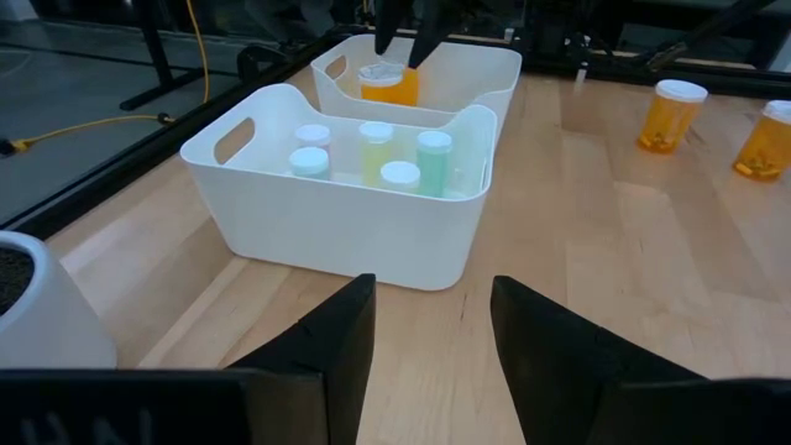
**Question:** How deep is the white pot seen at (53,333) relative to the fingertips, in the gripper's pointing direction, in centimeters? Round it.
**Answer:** 5 cm

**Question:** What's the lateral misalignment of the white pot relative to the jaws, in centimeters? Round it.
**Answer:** Left 16 cm

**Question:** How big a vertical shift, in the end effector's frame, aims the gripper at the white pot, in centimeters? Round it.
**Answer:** Down 5 cm

